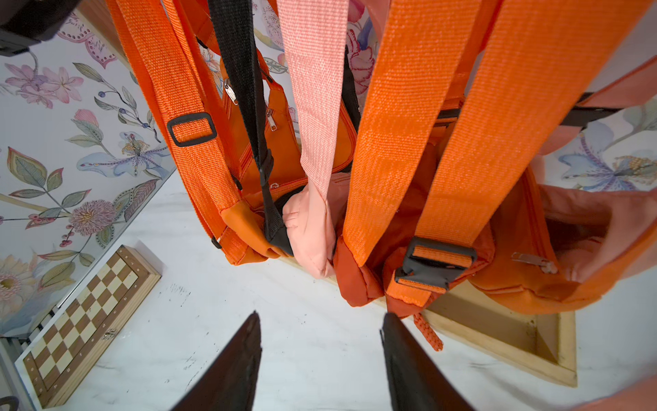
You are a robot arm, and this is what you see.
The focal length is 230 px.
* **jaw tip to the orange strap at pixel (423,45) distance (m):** 0.115
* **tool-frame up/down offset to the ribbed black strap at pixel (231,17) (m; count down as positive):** -0.115
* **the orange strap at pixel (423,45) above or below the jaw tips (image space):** above
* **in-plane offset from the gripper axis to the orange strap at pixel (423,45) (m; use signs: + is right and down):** (0.040, -0.098)
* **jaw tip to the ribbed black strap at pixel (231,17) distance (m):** 0.161
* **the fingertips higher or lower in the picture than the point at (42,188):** lower
